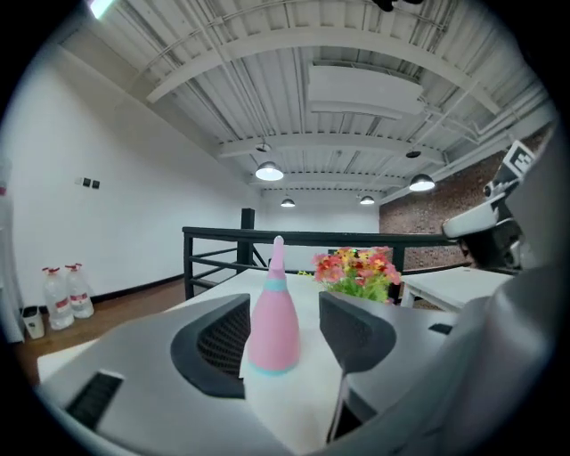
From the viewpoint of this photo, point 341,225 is 5.49 m away.
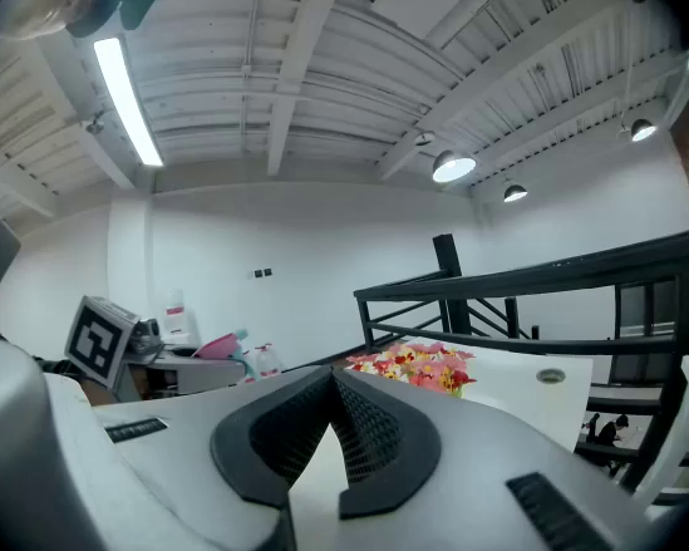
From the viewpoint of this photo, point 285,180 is 2.59 m away.
